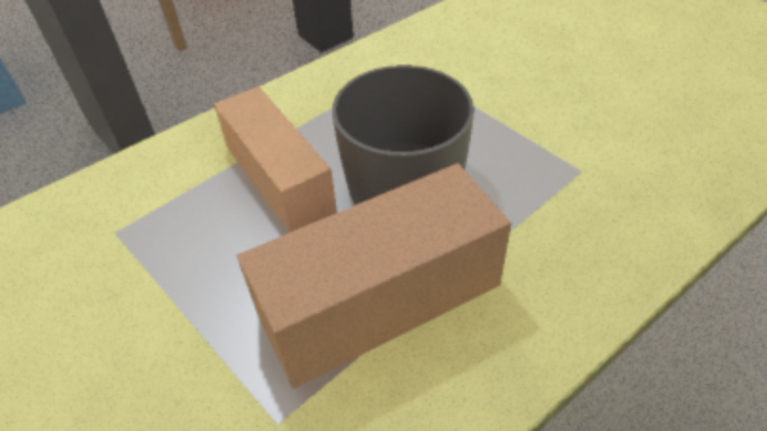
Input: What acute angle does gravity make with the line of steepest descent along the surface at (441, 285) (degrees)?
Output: 0°
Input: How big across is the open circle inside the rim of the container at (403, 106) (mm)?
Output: 123 millimetres
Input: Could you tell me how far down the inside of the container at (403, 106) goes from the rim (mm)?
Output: 93 millimetres
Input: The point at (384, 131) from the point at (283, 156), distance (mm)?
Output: 126 millimetres
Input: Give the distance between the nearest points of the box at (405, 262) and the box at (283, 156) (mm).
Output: 70 millimetres
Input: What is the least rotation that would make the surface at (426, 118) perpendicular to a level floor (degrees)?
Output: 5°
